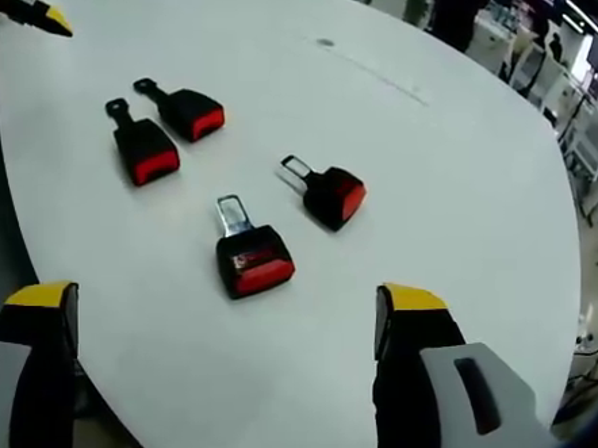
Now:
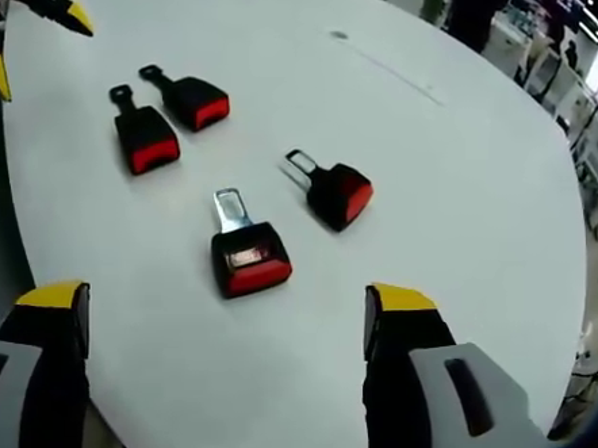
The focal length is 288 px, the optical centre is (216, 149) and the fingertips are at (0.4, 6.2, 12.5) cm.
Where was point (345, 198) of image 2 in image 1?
[340, 199]
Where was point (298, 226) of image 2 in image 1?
[297, 228]
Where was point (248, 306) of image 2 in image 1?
[254, 306]
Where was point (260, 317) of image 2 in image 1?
[265, 316]
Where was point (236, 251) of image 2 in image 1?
[242, 253]
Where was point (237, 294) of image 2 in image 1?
[244, 294]
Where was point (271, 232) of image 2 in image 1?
[273, 234]
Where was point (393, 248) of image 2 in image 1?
[388, 245]
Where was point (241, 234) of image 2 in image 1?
[244, 238]
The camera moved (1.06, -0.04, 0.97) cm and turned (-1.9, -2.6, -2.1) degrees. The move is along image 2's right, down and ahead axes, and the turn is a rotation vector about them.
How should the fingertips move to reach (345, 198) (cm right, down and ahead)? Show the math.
Match in image 1: (340, 199)
Lens distortion: small
With the camera's turn undone = (340, 199) rotated by (1.9, 2.6, 2.1) degrees = (353, 195)
Disparity in x = 353 − 345 = 8 px, too small to triangulate
Depth by eye ≈ 22.1 cm
Right of the camera ≈ 10.8 cm
Down from the camera ≈ 4.1 cm
Offset = (right, down, depth) − fingertips = (10.8, 4.1, 22.1) − (0.4, 6.2, 12.5) = (10.4, -2.1, 9.6) cm
Between the fingers? no
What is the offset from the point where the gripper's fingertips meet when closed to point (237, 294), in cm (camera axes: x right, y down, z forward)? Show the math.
Match in image 1: (244, 294)
Lens distortion: significant, but it mostly cancels in the depth
With the camera's turn undone = (244, 294) rotated by (1.9, 2.6, 2.1) degrees = (252, 284)
Disparity in x = 252 − 237 = 15 px
Pixels from centre = 252 − 216 = 36 px
Depth = (focal length × move right − pixels from centre × move ahead) / disparity = (288 × 1.06 − 36 × 0.97) / 15 = (305.28 − 34.92) / 15 = 270.36 / 15 = 18.0 cm
Right of the camera ≈ 1.5 cm
Down from the camera ≈ 9.9 cm
Offset = (right, down, depth) − fingertips = (1.5, 9.9, 18.0) − (0.4, 6.2, 12.5) = (1.1, 3.7, 5.5) cm
Between the fingers? no
